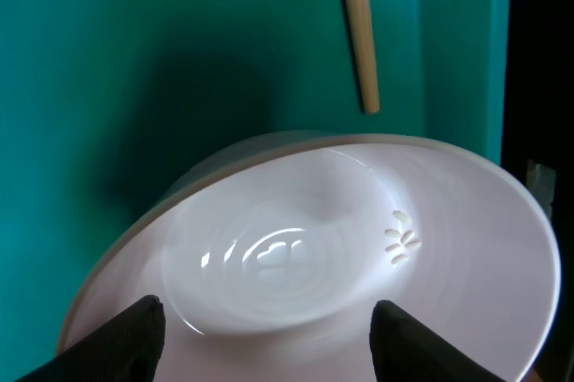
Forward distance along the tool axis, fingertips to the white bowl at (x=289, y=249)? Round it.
Approximately 0.03 meters.

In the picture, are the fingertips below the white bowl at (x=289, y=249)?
Yes.

